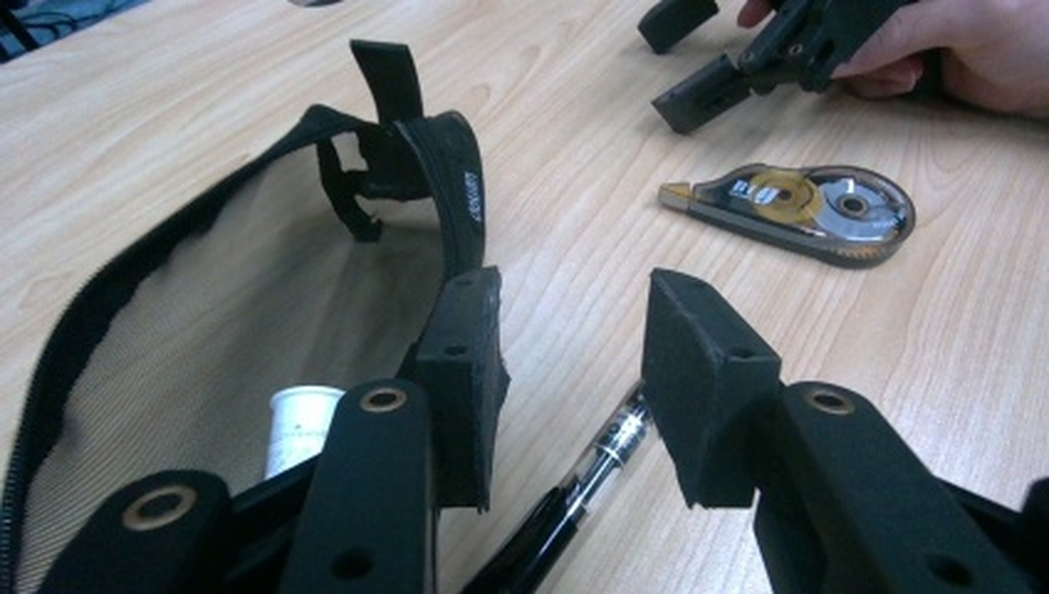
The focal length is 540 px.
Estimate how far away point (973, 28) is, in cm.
22.3
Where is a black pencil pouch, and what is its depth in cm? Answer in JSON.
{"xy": [275, 293], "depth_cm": 22.0}
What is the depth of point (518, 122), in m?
0.281
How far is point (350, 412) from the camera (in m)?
0.069
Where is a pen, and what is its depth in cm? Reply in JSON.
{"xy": [545, 528], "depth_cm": 15.8}
